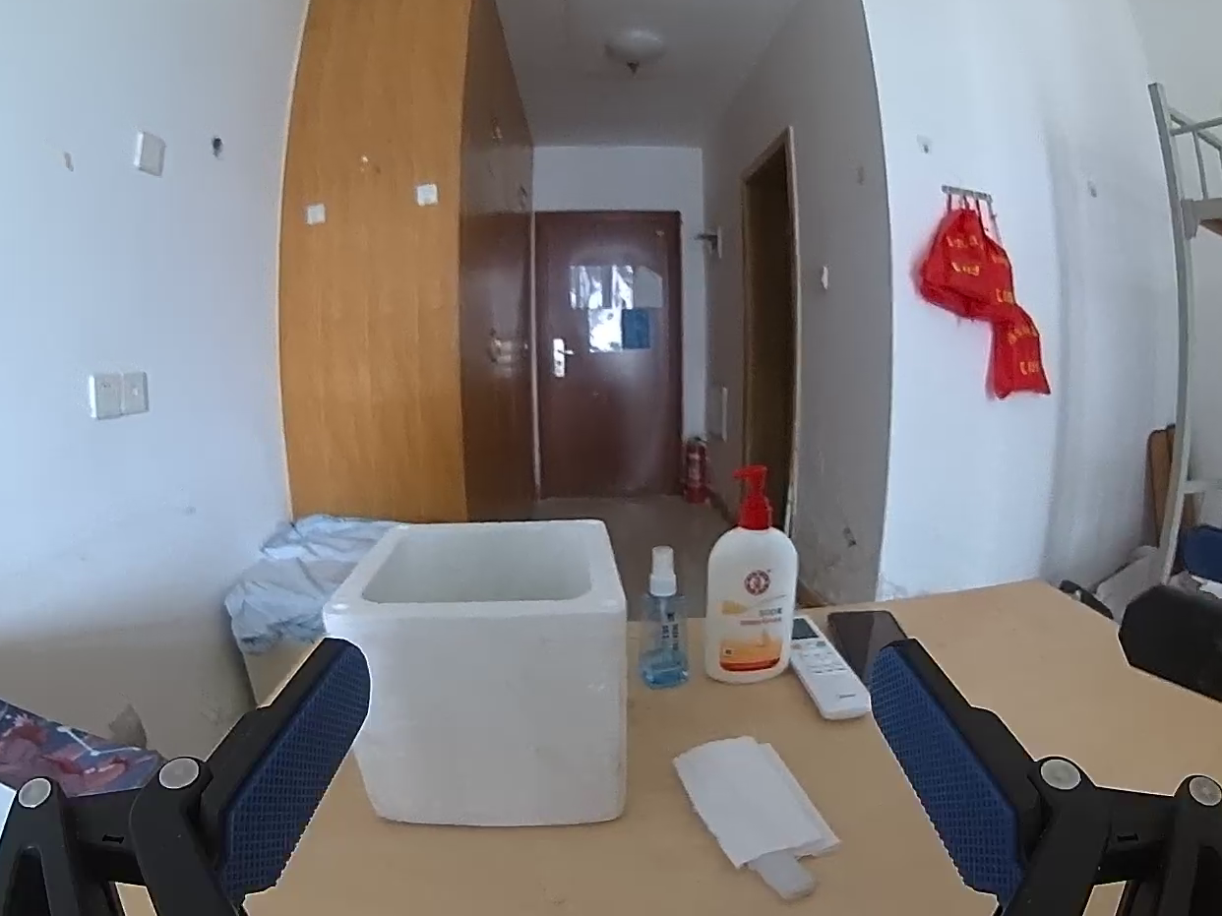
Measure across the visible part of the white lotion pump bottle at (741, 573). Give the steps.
True size ~ 8.0 cm
Edges: (707, 572), (796, 576)
Size in pixels = sqrt((796 - 707)**2 + (576 - 572)**2) = 89 px
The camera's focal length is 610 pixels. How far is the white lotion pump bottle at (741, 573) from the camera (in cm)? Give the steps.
Distance = focal length * true size / size in pixels = 610 * 8.0 / 89 = 54.8 cm
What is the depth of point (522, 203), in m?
3.36
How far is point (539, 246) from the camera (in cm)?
404.1
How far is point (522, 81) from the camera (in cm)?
278.0
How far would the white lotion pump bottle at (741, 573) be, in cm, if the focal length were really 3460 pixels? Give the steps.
Distance = focal length * true size / size in pixels = 3460 * 8.0 / 89 = 311.0 cm
